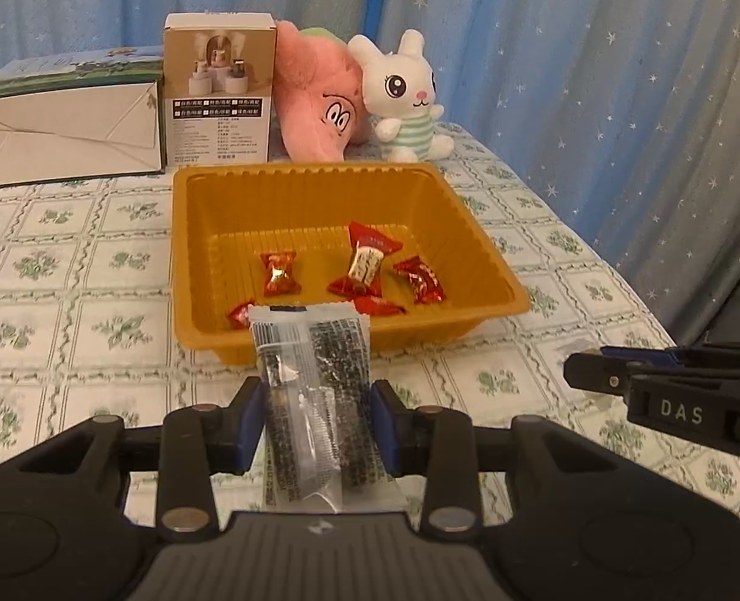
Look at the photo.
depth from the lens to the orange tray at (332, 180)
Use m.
Maybe 0.445 m.
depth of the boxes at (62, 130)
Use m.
Maybe 0.419 m.
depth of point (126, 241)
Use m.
Maybe 0.406 m.
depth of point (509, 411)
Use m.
Maybe 0.355 m.
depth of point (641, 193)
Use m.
Maybe 1.009 m.
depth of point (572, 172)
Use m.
Maybe 0.918 m.
